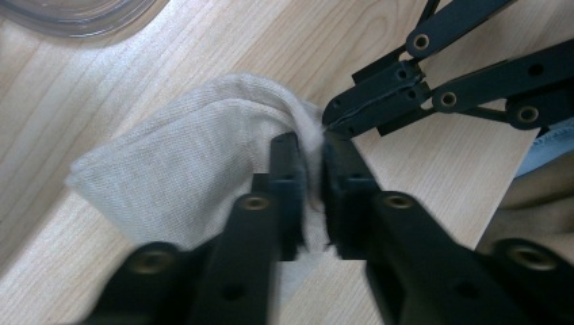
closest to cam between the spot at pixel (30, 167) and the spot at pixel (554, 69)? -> spot at pixel (554, 69)
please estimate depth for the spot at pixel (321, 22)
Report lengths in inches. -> 5.6
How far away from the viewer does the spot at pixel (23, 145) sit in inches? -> 4.4
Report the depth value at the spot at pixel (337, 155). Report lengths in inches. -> 3.6
